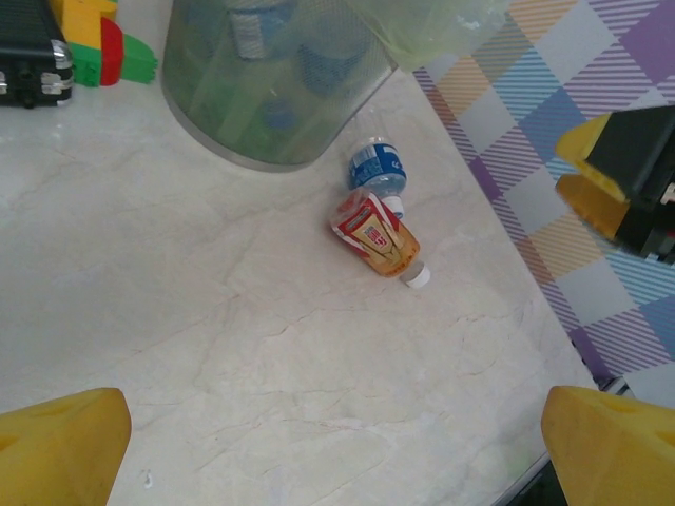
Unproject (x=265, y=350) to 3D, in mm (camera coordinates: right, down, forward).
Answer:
(-59, 86, 372)

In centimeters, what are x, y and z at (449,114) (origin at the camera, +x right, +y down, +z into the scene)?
(23.4, -27.7, 81.4)

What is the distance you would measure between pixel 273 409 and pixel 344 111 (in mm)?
293

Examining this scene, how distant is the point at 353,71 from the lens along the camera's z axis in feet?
1.18

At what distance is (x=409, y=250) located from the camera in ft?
1.49

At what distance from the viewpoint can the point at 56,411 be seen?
0.08 metres

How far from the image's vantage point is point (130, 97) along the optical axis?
426 mm

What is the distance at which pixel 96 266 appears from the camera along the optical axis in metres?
0.33

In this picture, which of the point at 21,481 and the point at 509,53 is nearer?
the point at 21,481

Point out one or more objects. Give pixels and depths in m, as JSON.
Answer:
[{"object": "blue label", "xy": [377, 169], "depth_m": 0.488}]

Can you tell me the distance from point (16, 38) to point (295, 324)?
1.068ft

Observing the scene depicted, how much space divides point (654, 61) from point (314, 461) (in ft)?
2.19

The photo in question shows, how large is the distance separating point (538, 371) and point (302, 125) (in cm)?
44.1

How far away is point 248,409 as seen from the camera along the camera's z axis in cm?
34.1

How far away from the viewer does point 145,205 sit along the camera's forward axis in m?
0.38

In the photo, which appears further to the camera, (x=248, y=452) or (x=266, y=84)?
(x=266, y=84)

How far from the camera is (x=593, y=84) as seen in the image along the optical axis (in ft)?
2.03

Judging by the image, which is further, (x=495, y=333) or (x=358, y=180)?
(x=495, y=333)
